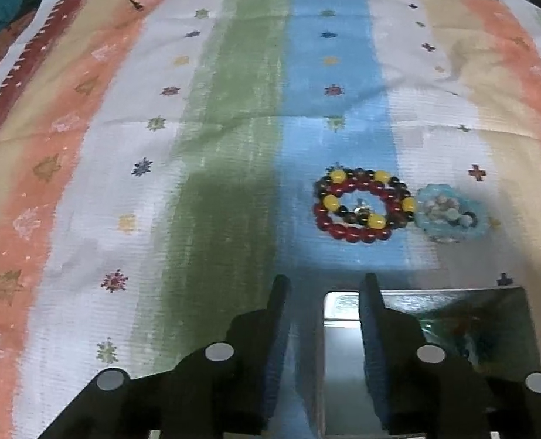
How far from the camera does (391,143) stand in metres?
0.340

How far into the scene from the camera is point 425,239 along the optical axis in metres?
0.289

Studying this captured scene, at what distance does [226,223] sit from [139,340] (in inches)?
4.77

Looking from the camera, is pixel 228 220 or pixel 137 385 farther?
pixel 228 220

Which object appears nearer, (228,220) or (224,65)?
(228,220)

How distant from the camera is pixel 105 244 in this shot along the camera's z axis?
0.977ft

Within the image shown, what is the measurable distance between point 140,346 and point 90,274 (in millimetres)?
80

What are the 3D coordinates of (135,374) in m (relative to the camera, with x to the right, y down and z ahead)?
(-0.105, 0.116, 0.242)

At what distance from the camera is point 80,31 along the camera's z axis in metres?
0.490

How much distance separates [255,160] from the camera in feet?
1.103

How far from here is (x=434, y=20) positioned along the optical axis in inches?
18.06

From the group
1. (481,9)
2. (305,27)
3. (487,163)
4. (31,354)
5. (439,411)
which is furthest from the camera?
(481,9)

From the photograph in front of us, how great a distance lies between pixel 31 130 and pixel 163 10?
0.277 metres

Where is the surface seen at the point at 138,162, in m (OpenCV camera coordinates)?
(-0.133, -0.055, 0.340)

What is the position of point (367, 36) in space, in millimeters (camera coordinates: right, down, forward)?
(126, -251, 434)

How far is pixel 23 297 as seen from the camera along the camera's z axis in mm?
274

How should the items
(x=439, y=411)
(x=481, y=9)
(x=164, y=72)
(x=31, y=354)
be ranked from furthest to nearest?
1. (x=481, y=9)
2. (x=164, y=72)
3. (x=31, y=354)
4. (x=439, y=411)

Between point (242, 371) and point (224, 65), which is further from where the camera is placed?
point (224, 65)

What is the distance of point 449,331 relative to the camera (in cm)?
24.0

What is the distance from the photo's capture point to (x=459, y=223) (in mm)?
290

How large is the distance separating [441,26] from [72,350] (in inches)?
24.33

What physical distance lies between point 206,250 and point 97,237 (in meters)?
0.106

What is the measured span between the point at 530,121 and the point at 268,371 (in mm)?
442
